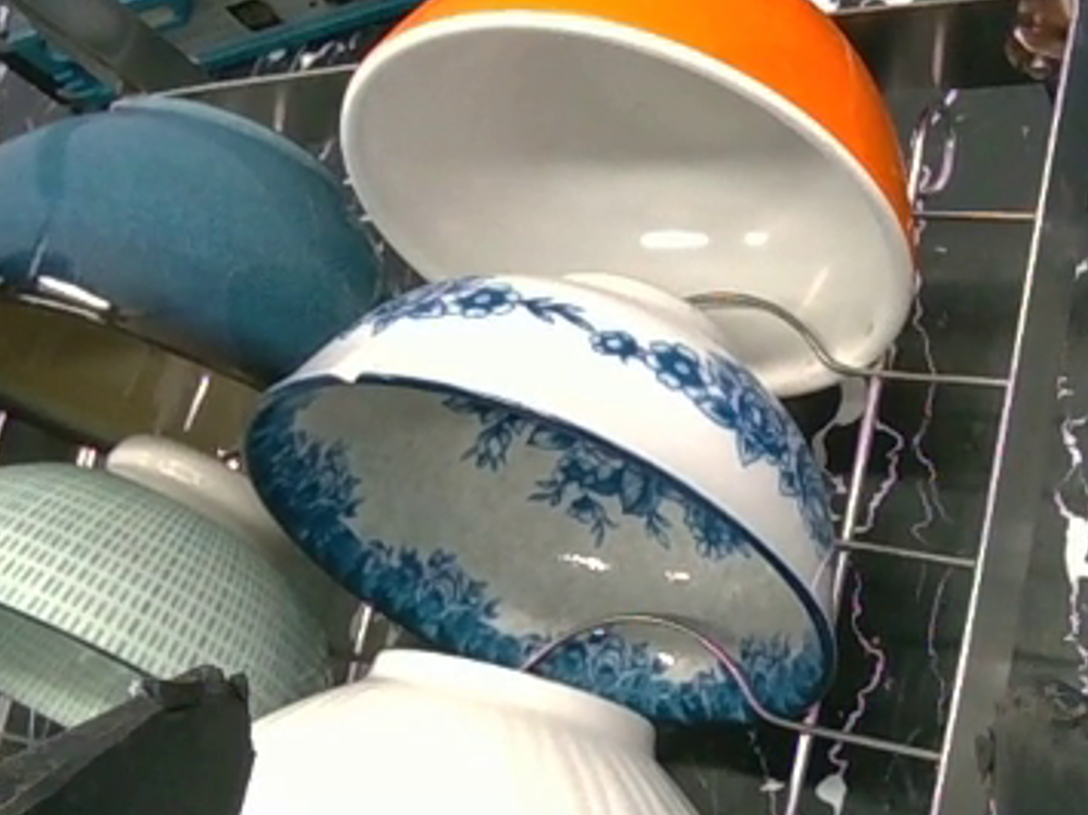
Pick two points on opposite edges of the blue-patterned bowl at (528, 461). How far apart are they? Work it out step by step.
Real span ≈ 10.7 cm
Opposite edges: (256, 421), (830, 519)
Span in pixels = √((830 − 256)² + (519 − 421)²) = 582 px
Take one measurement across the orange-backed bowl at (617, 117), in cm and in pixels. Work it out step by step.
Real span ≈ 10.0 cm
Opposite edges: (361, 67), (902, 175)
Span in pixels = √((902 − 361)² + (175 − 67)²) = 552 px
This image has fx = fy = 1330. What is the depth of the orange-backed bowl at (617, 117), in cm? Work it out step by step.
Depth = focal length × real span ÷ span in pixels = 1330 × 10.0 ÷ 552 = 24.1 cm
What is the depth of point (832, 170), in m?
0.24
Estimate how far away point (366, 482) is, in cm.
28.0
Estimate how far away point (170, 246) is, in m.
0.27
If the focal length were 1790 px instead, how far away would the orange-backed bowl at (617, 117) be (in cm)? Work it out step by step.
Depth = focal length × real span ÷ span in pixels = 1790 × 10.0 ÷ 552 = 32.4 cm
